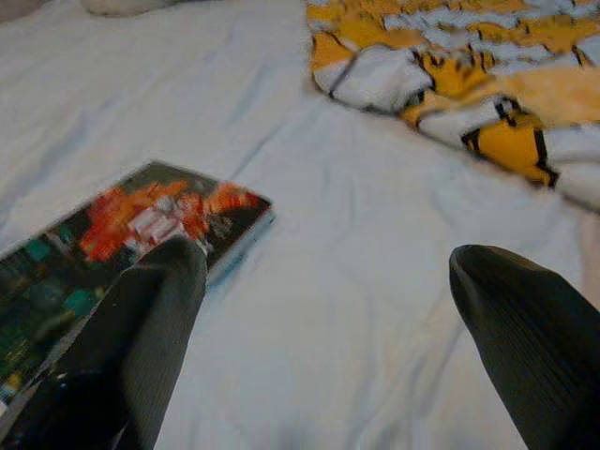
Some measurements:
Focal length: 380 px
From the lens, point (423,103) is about 40.0 cm away.
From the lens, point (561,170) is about 31.0 cm away.
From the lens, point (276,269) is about 27.1 cm away.
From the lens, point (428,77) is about 40.7 cm away.
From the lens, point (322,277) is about 26.2 cm away.
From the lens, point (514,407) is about 7.7 cm away.
